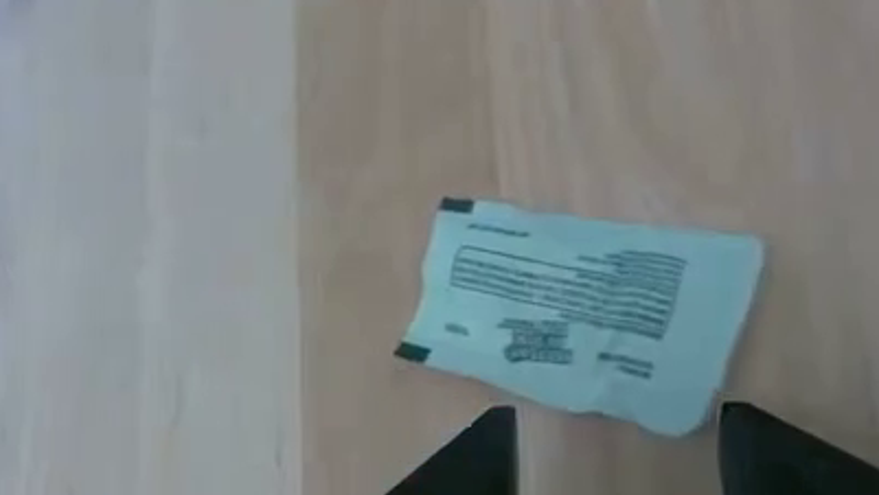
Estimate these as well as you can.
The pale green-and-white packet: does the gripper go up or down in its camera picture to point straight at it? Return JSON. Answer: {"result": "up"}
How far past the fingertips, in the pointing direction, is the pale green-and-white packet, in cm? Roughly is fine. Return JSON. Answer: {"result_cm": 2}
